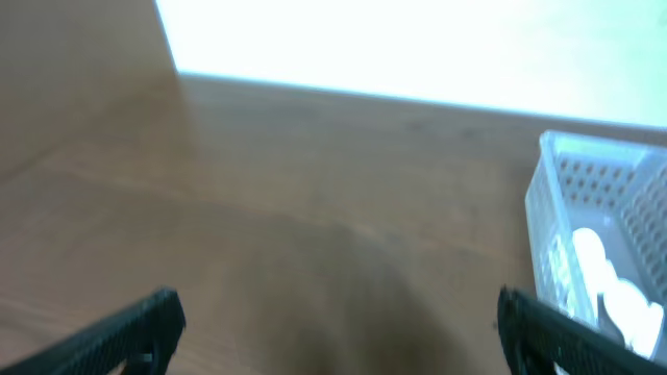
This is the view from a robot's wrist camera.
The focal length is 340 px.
the spot at pixel 189,16 z distance from camera = 0.63 m
foreground pick, the white basket seen at 542,198 vs the spot at pixel 228,76 = the white basket seen at 542,198
viewer distance to the spot at pixel 264,149 = 0.51 m
lens-to-spot at pixel 642,313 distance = 0.29 m
the spot at pixel 370,289 depth from viewpoint = 0.33 m
the spot at pixel 365,172 camera distance = 0.47 m
the spot at pixel 341,291 distance from viewpoint = 0.33 m
